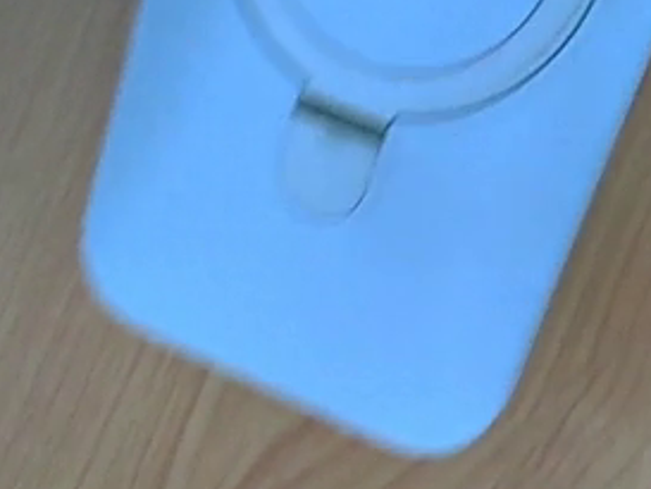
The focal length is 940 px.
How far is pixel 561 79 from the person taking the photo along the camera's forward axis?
0.435ft

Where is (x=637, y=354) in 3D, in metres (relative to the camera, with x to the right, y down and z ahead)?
(0.049, 0.017, 0.141)

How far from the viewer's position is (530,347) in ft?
0.47

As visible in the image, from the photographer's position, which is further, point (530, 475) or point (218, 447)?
point (218, 447)

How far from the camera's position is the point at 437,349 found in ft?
0.47

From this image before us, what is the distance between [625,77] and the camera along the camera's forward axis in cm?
13.1

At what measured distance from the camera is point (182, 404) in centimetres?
17.1

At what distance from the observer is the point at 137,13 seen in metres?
0.16

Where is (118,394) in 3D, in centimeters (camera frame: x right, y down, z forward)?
(-3.8, 2.8, 17.6)

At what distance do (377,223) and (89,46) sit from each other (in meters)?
0.06

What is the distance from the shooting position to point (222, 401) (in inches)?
6.64

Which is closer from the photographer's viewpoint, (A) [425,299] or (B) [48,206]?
(A) [425,299]

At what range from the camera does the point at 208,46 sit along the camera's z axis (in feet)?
0.50

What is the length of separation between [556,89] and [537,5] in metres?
0.01

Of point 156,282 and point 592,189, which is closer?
point 592,189

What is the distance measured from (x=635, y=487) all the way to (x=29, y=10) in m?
0.13

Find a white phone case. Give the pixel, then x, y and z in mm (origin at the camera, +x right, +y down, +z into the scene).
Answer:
(408, 82), at (13, -24, 140)

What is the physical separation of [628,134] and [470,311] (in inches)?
1.41
